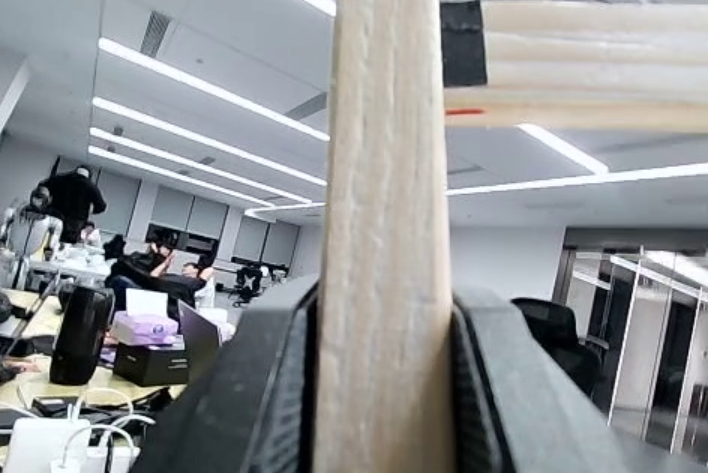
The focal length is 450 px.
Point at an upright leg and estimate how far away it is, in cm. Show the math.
Pixel: (384, 280)
Endpoints: (323, 262), (449, 262)
Size in the image = 449 - 323 = 126 px
Actual size ~ 2.2 cm
Distance = focal length * actual size / size in the image = 450 * 2.2 / 126 = 7.9 cm
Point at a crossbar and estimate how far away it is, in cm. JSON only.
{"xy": [654, 66], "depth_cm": 13.0}
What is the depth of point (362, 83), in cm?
9.3
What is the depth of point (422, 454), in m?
0.071
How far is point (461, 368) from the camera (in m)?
0.070
